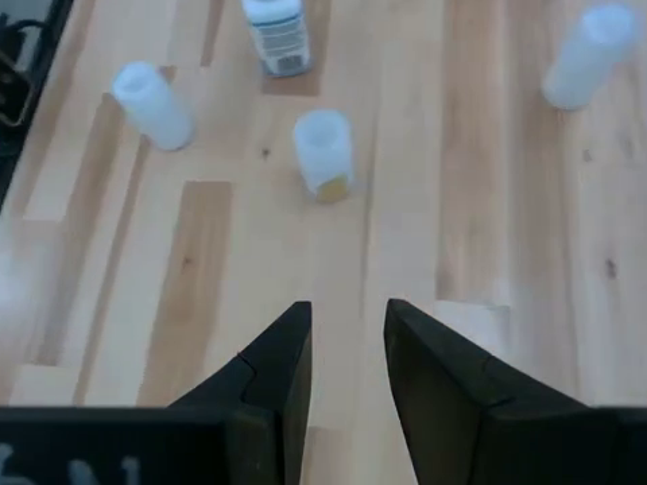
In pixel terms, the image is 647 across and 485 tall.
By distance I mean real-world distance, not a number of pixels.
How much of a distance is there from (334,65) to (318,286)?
17.3cm

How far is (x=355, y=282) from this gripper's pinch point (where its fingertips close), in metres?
0.17

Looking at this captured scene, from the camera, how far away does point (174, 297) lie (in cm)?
28.5

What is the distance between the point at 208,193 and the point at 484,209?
187 millimetres

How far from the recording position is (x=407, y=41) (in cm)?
33.8

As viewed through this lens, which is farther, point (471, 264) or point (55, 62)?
point (55, 62)

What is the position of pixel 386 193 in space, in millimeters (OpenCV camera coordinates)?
(42, -33, 297)

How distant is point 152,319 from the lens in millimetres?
280

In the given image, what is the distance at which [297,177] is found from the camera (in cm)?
30.7

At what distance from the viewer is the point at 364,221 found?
0.29 m

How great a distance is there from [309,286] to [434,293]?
0.255ft

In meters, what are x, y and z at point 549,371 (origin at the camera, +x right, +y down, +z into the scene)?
(0.128, 0.073, 0.252)

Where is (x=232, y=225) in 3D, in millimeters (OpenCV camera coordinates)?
(-62, -11, 298)

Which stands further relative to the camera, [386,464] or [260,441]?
[386,464]

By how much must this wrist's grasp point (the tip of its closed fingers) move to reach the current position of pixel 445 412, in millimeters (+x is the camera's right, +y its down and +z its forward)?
(13, 8, -39)

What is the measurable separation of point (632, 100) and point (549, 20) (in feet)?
0.28

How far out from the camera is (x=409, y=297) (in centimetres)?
27.3

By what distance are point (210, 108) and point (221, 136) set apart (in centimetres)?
2.8

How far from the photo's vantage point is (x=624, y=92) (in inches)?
12.09

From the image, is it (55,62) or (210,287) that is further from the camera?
(55,62)

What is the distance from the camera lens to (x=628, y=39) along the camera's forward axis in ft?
0.83

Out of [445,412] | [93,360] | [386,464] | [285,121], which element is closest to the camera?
[445,412]

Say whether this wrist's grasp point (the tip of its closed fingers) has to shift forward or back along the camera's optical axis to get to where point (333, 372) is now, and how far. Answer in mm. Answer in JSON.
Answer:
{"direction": "forward", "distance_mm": 152}

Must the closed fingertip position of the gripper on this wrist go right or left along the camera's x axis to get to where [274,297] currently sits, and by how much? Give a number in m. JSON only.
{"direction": "left", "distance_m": 0.038}

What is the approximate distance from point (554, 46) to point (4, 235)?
1.393ft

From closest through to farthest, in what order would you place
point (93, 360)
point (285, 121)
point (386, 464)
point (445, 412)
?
1. point (445, 412)
2. point (386, 464)
3. point (93, 360)
4. point (285, 121)

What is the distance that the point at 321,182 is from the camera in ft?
0.89
